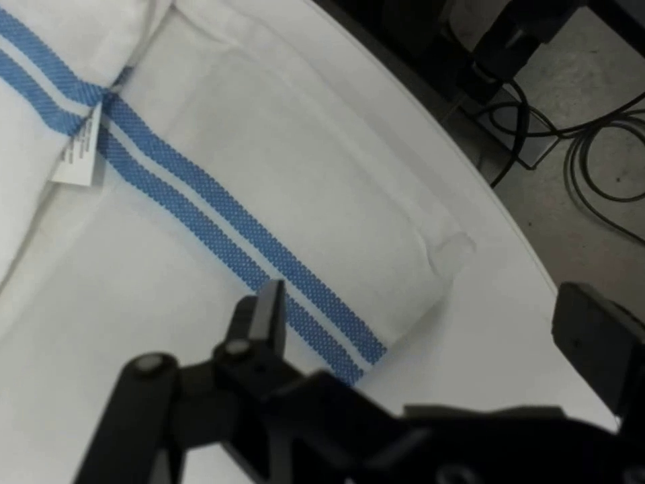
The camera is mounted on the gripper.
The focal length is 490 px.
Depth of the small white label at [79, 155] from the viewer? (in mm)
Approximately 212 mm.
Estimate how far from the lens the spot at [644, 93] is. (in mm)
920 mm.
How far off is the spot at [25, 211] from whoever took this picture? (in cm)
I'd estimate 21.9 cm.
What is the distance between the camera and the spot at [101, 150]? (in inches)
8.4 in, roughly.
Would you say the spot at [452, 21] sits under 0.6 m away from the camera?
No
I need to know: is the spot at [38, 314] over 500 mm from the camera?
No
